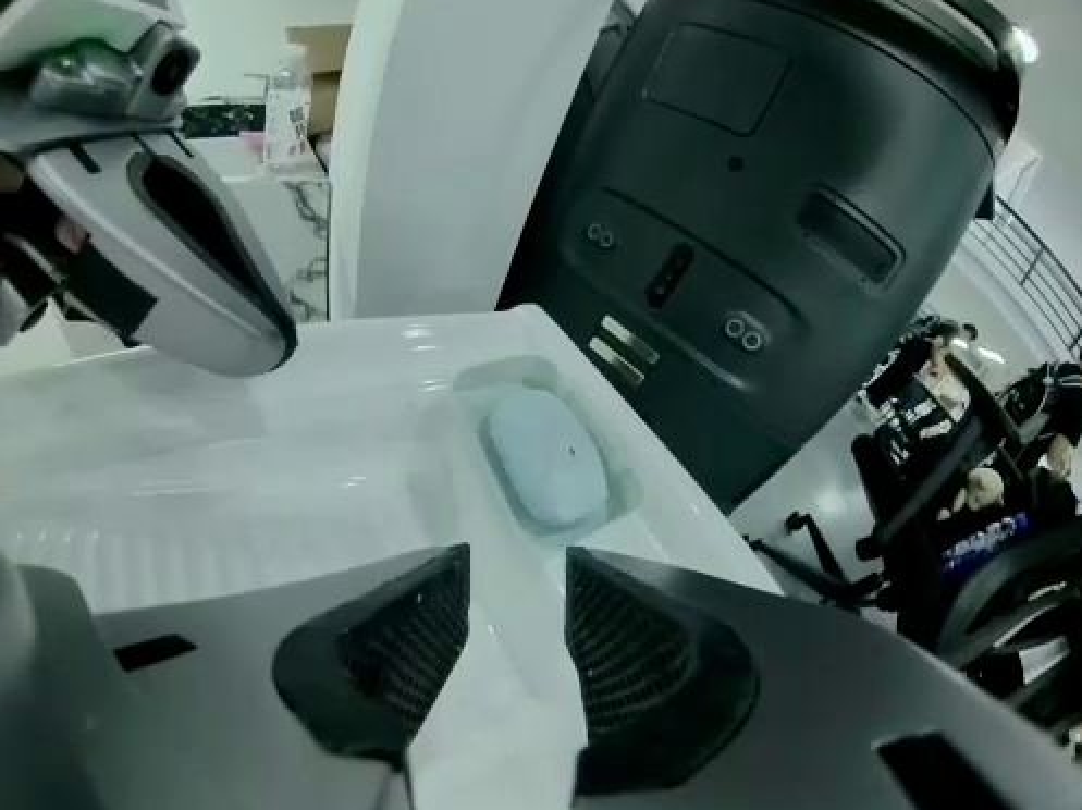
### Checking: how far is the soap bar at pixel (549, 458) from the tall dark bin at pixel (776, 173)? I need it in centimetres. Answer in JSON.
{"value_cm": 38.3}

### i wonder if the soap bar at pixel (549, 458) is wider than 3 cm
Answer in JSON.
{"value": true}

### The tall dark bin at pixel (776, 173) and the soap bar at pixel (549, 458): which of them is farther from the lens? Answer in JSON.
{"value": "tall dark bin"}

